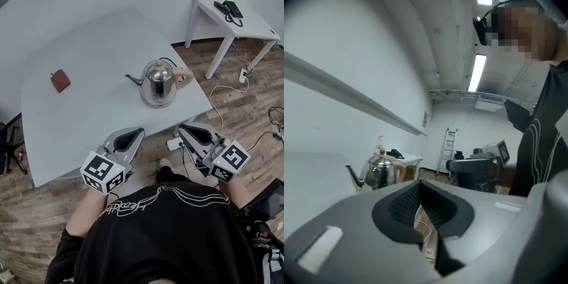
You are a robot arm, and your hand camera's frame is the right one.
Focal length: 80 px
The spot at (365, 95) is at a depth of 0.8m.
The spot at (379, 94) is at a depth of 1.0m.
The spot at (426, 127) is at a depth of 3.3m.
